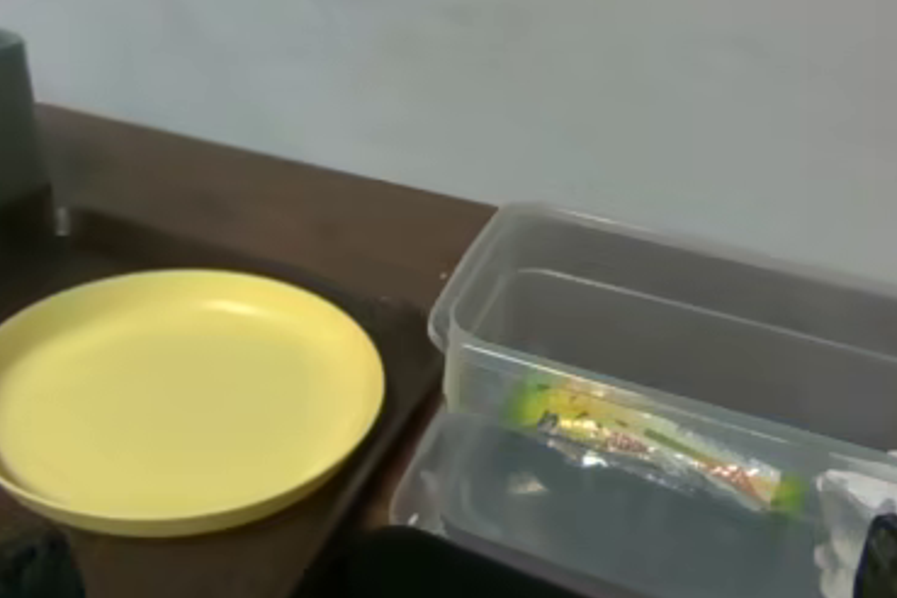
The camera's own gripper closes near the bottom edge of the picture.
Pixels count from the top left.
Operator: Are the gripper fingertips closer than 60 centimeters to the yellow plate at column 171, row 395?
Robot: Yep.
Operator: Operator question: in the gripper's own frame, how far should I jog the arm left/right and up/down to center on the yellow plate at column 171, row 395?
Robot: Left: 13.5 centimeters / down: 12.4 centimeters.
